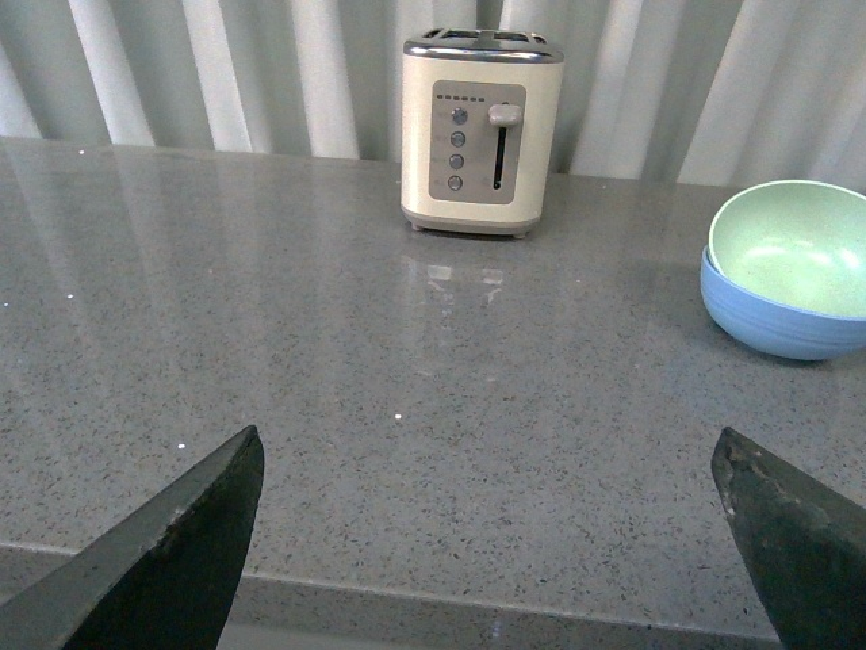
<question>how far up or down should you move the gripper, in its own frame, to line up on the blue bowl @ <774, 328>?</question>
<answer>Down: 4.5 inches.</answer>
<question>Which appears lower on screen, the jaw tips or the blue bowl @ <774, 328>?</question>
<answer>The jaw tips.</answer>
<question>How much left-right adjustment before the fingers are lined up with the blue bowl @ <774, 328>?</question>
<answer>Right: 9.0 inches.</answer>
